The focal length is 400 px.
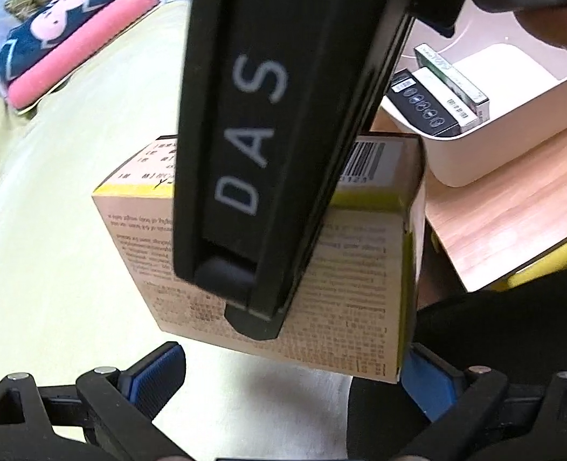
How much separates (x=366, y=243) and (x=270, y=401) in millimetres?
166

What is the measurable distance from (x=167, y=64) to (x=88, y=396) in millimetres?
568

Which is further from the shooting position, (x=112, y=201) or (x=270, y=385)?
(x=270, y=385)

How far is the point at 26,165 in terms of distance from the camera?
2.176ft

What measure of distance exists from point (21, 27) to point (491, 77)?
1141 mm

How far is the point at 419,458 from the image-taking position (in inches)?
2.38

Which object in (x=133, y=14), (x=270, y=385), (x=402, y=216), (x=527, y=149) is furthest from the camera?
(x=133, y=14)

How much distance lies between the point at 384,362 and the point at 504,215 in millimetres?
392

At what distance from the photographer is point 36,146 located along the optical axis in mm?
688

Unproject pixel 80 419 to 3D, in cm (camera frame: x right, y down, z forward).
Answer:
(-5.6, 5.0, 9.1)

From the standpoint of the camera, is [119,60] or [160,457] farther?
[119,60]

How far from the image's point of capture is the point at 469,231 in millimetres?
441

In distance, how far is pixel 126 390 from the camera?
0.327 feet

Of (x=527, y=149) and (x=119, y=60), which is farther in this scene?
(x=119, y=60)

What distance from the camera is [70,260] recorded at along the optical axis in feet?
1.280

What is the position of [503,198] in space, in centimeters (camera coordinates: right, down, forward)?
(26.6, -4.2, 43.8)

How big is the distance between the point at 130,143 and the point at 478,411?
1.525 ft

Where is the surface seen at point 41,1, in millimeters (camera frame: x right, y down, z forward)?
(-861, -826, 1076)

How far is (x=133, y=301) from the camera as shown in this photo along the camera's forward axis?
310mm

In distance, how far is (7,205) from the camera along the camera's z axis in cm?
61.4

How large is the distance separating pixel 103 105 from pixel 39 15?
622 millimetres

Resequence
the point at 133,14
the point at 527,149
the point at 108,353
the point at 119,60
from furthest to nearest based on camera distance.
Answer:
the point at 133,14 > the point at 119,60 > the point at 527,149 > the point at 108,353

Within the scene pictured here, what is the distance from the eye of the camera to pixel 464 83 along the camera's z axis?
0.432 m
